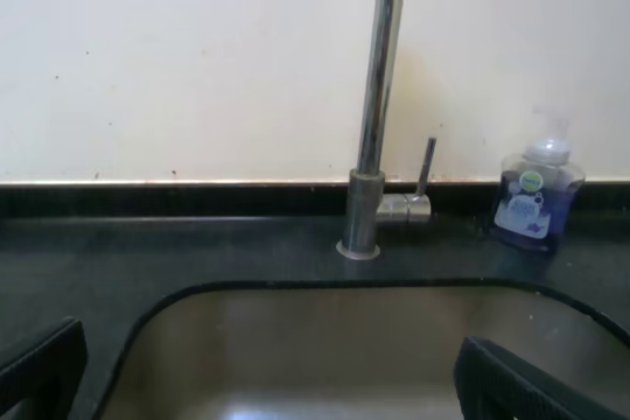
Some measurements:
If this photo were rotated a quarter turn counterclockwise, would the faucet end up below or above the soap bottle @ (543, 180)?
Below
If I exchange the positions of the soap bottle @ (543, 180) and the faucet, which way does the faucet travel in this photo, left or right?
Right
